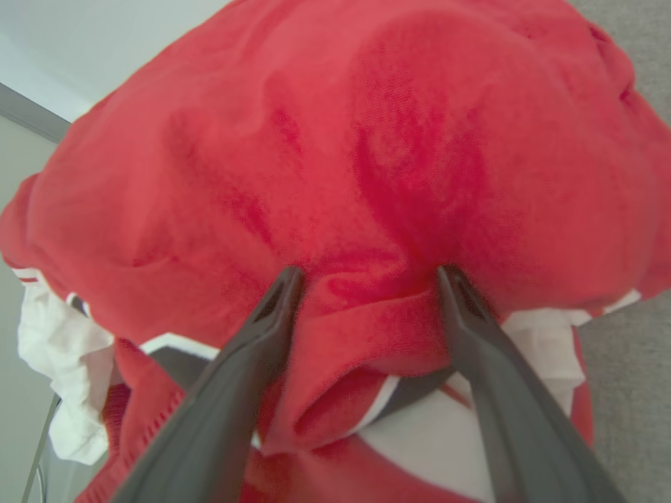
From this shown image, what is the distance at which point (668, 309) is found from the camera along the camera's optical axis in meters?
0.085

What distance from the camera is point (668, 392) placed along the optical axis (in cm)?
7.9

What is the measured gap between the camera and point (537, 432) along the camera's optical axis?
5.6 centimetres

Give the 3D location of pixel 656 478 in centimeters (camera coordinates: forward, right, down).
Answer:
(7.4, 8.5, 6.0)

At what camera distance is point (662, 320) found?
0.085 meters

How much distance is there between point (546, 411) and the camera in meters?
0.058

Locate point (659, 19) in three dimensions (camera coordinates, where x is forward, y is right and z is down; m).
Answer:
(0.115, 0.125, -0.091)

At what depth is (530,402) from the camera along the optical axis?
59mm

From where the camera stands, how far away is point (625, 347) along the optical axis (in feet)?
0.283

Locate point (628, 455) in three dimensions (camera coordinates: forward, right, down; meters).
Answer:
(0.078, 0.079, 0.055)

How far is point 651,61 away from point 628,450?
134 mm

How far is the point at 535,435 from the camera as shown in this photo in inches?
2.21

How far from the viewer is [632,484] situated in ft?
0.247
